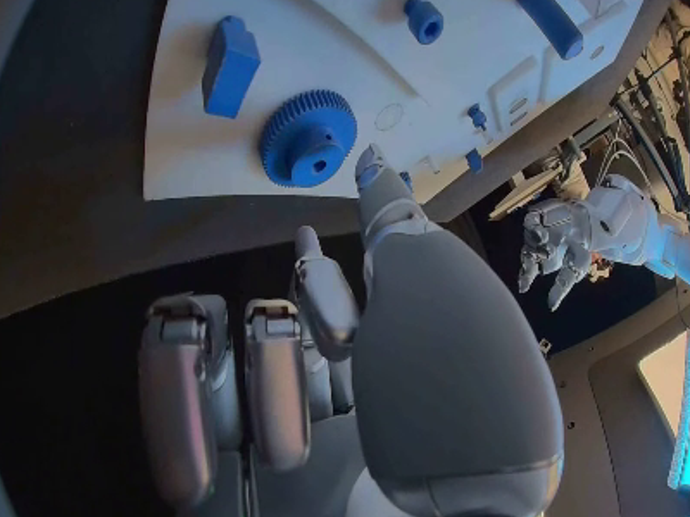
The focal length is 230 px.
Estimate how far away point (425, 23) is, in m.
0.066
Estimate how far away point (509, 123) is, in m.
0.233
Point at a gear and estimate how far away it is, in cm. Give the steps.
Pixel: (311, 140)
Edges: (307, 92), (307, 186)
Apparent span = 186 - 92 = 94 px
True span ≈ 4.5 cm
Distance = focal length * true span / apparent span = 230 * 4.5 / 94 = 11.0 cm
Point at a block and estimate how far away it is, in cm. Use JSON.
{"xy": [228, 62], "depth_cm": 5.0}
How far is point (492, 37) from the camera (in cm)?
10.7
